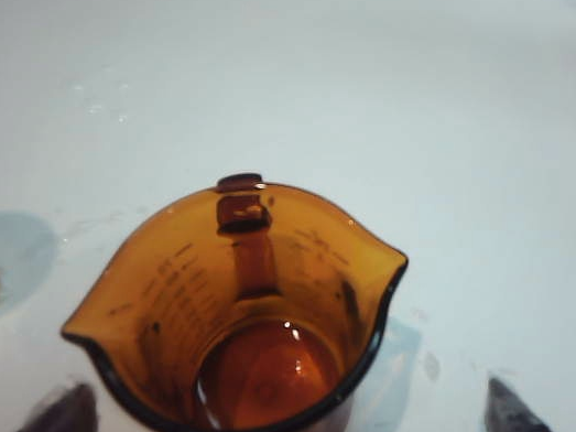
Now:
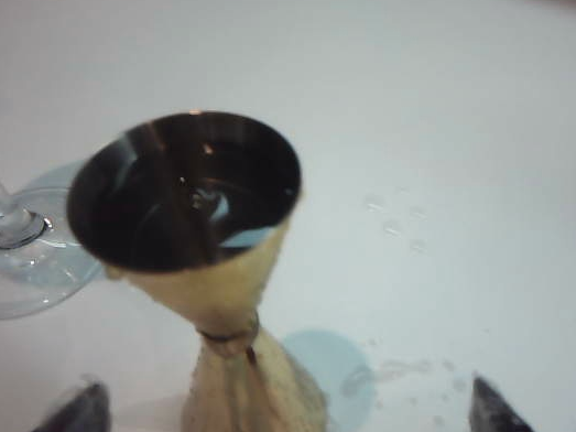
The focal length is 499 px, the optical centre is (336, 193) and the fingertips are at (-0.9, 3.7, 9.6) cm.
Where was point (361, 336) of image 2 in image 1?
[46, 208]
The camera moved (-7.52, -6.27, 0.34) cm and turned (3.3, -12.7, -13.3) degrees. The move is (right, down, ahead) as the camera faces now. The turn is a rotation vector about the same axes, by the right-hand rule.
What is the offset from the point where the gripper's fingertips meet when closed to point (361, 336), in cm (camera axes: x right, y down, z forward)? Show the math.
Match in image 1: (46, 208)
Lens distortion: small
With the camera's turn undone = (46, 208) rotated by (-3.3, 12.7, 13.3) degrees = (179, 185)
Disparity in x = 179 − 361 = -182 px
Pixels from centre = 179 − 336 = -157 px
Depth = (focal length × move right − pixels from centre × move ahead) / disparity = (499 × (-7.52) − (-157) × 0.34) / (-182) = (-3752.48 − (-53.38)) / (-182) = -3699.1 / (-182) = 20.3 cm
Right of the camera = (x − centre x) × depth / focal length = (361 − 336) × 20.3 / 499 = 1.0 cm
Down from the camera = (y − centre y) × depth / focal length = (336 − 193) × 20.3 / 499 = 5.8 cm
Offset = (right, down, depth) − fingertips = (1.0, 5.8, 20.3) − (-0.9, 3.7, 9.6) = (1.9, 2.1, 10.7) cm
Is that point where the fingertips would close? no
